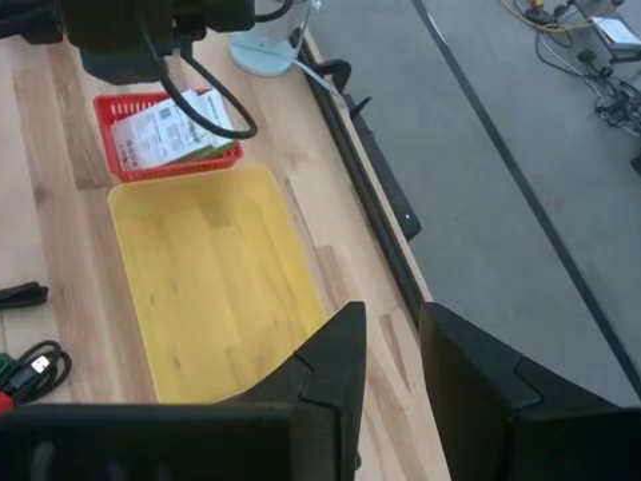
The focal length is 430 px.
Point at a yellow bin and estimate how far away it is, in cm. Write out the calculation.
Position in the image: (225, 294)
Edge pixels: (134, 301), (303, 259)
Size in the image = sqrt((303 - 134)**2 + (301 - 259)**2) = 174 px
Actual size ~ 20.1 cm
Distance from the camera = focal length * actual size / size in the image = 430 * 20.1 / 174 = 49.7 cm
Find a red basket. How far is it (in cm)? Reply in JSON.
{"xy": [115, 106], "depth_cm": 52.8}
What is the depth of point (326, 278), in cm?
58.0
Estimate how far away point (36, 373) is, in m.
0.411
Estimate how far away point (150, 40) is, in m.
0.274
